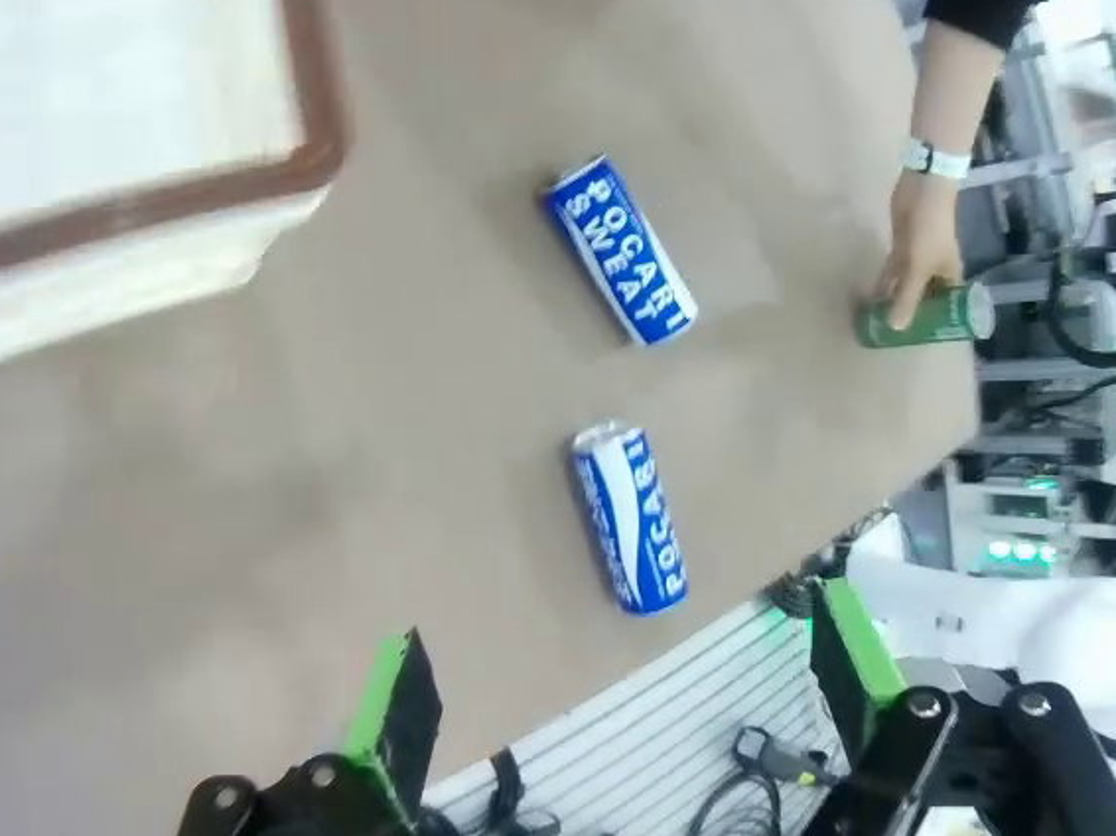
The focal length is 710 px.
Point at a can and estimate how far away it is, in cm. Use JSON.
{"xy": [620, 480], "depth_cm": 49.7}
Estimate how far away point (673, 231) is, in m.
0.611
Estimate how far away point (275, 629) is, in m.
0.382
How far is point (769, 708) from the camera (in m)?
0.858
